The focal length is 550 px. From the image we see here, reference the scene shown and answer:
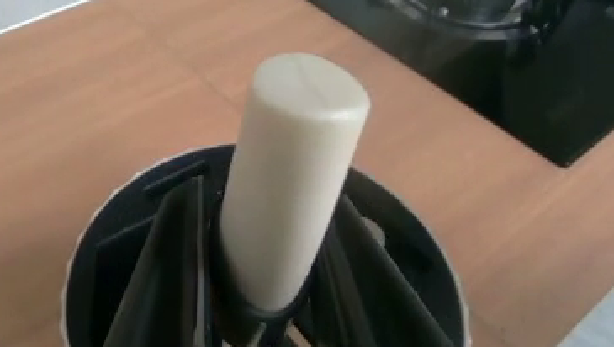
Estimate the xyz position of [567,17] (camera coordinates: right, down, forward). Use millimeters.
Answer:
(313, -188, 752)

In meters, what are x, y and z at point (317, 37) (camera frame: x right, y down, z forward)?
(0.008, -0.157, 0.670)

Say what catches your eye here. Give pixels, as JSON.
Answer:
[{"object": "cream-handled utensil", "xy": [293, 167]}]

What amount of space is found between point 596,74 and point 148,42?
495mm

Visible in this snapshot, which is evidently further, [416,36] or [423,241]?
[416,36]

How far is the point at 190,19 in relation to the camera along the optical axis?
66.2cm

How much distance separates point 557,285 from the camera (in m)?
0.478

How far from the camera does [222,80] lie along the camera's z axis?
23.32 inches

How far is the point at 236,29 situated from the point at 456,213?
0.334 m

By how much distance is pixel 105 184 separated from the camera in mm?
460

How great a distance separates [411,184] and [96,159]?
0.940ft

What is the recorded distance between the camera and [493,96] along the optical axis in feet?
2.085

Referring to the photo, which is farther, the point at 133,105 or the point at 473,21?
the point at 473,21

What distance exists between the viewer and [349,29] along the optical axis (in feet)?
2.249

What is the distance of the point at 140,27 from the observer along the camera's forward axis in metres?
0.633

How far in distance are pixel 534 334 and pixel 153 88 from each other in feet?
1.342

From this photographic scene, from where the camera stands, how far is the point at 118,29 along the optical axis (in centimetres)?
62.2

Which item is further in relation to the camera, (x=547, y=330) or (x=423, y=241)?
(x=547, y=330)
